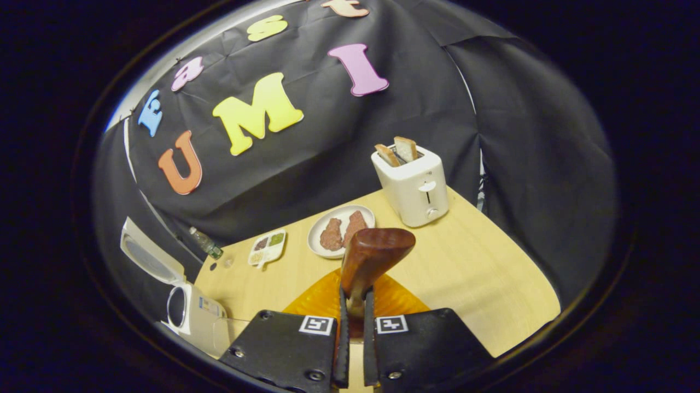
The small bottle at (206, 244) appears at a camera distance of 47.6 cm.
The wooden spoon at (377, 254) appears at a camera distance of 7.2 cm.
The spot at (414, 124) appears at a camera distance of 64.7 cm.
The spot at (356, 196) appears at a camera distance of 77.5 cm.
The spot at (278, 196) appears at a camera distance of 72.3 cm.
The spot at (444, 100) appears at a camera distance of 58.6 cm.
